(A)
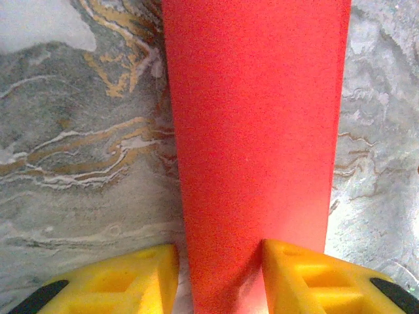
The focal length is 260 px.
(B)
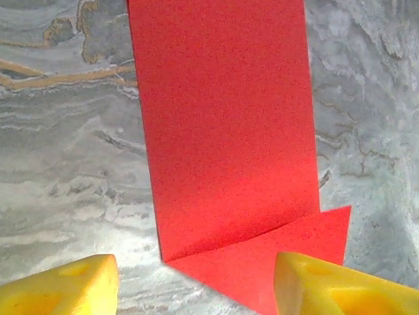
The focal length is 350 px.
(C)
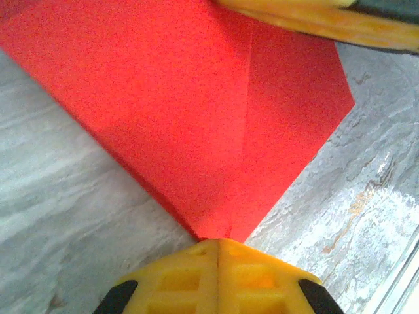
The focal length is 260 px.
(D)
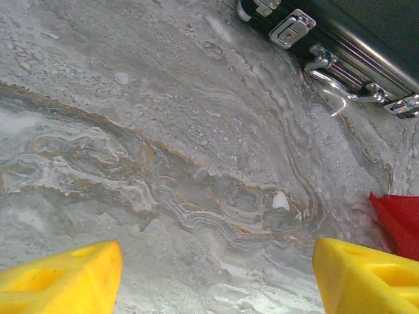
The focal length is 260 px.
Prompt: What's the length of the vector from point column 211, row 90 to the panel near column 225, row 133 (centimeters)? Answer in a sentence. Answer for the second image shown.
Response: Between point column 211, row 90 and the panel near column 225, row 133, the distance is 1.9 cm.

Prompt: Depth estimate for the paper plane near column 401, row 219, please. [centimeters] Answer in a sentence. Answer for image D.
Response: The distance between the lens and the paper plane near column 401, row 219 is 29.6 cm.

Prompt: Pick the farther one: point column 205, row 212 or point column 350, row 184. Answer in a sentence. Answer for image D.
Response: In terms of distance to the camera, between point column 205, row 212 and point column 350, row 184 the larger belongs to point column 350, row 184.

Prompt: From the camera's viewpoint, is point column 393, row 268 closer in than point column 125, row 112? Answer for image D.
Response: Yes.

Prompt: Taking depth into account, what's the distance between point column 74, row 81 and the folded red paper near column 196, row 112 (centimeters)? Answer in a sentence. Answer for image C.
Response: The Euclidean distance from point column 74, row 81 to the folded red paper near column 196, row 112 measures 3.5 cm.

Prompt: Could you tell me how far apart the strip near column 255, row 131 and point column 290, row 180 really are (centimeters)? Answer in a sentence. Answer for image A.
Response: As the crow flies, the strip near column 255, row 131 to point column 290, row 180 is 2.7 cm.

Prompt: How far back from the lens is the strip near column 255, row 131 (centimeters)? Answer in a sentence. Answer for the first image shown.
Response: The image puts the strip near column 255, row 131 at a depth of 7.9 cm.

